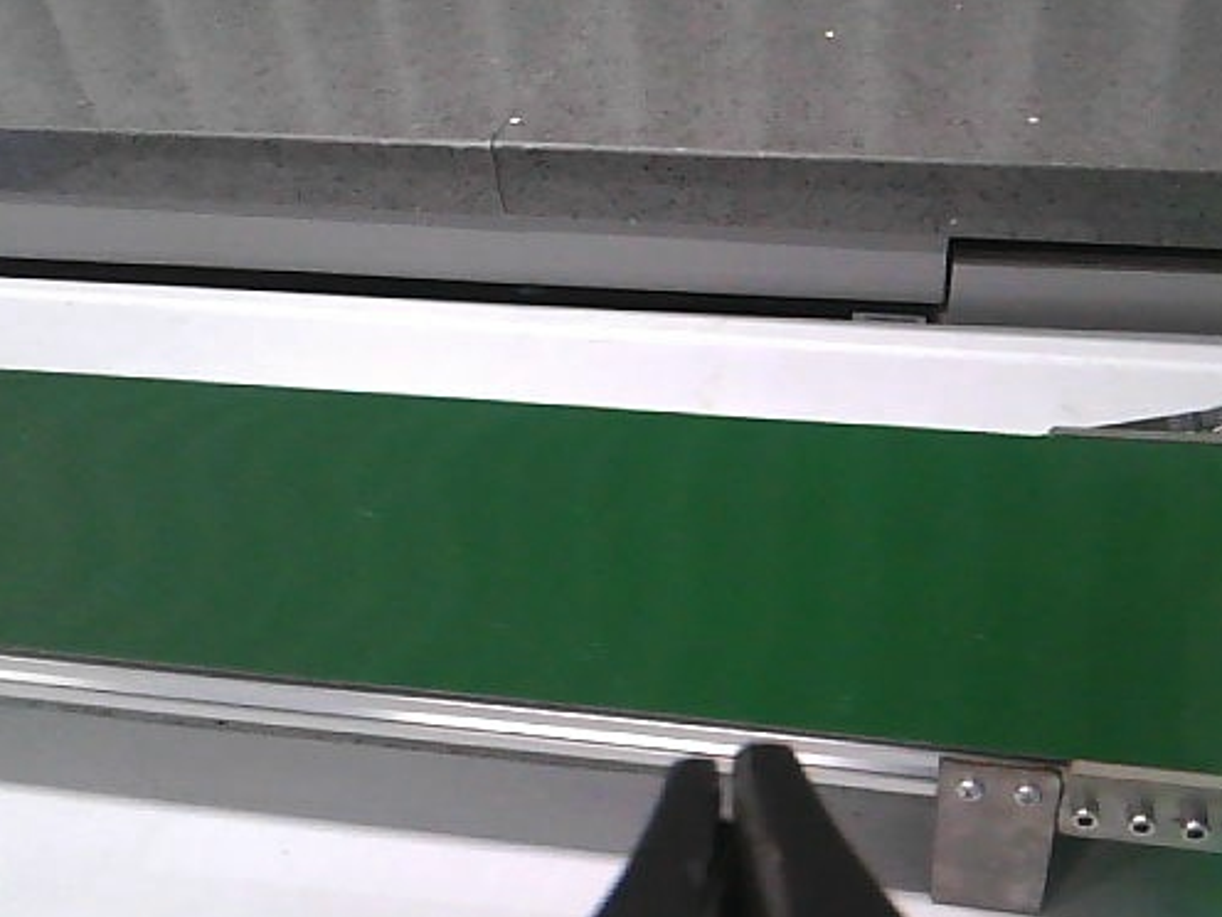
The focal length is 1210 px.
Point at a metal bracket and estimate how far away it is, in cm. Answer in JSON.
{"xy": [991, 802], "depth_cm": 34.7}
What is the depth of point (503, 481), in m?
0.44
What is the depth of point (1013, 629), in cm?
37.4
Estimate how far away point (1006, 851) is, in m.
0.36
